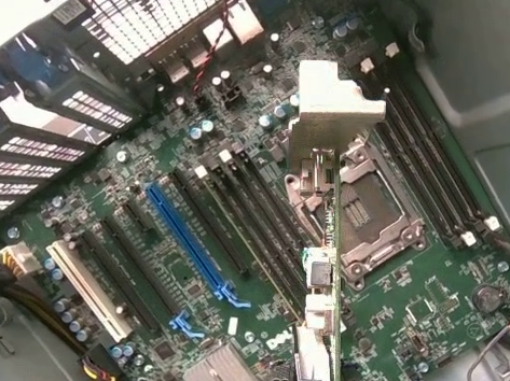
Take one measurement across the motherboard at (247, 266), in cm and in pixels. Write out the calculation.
True size ≈ 30.5 cm
Edge pixels: (115, 359), (446, 126)
Size in the image = √((446 - 115)² + (359 - 126)²) = 405 px
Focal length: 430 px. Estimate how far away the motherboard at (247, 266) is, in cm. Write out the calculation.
Distance = focal length × true size / size in the image = 430 × 30.5 / 405 = 32.4 cm
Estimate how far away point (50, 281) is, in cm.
32.0
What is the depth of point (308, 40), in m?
0.301
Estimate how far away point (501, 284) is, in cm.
33.3
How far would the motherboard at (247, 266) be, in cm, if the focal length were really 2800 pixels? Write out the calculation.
Distance = focal length × true size / size in the image = 2800 × 30.5 / 405 = 210.9 cm
